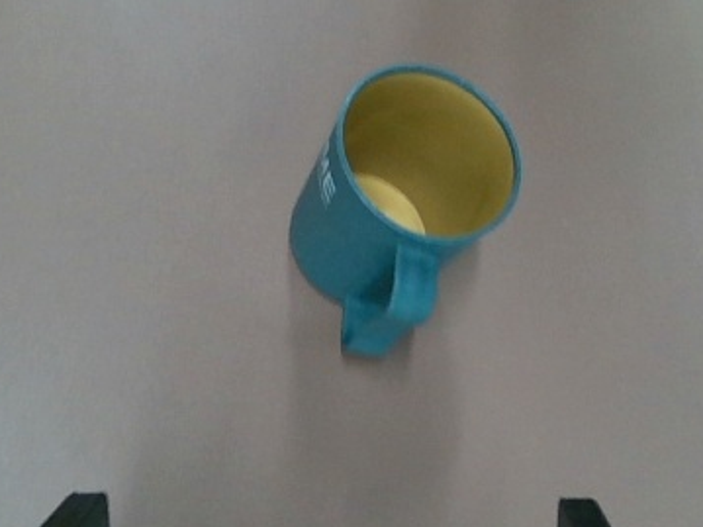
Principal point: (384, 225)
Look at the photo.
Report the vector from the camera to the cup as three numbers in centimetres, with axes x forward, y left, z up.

[37.9, -1.5, 2.6]

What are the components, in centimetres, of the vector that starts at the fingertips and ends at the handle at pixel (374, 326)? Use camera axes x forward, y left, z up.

[16.4, -0.6, 1.9]

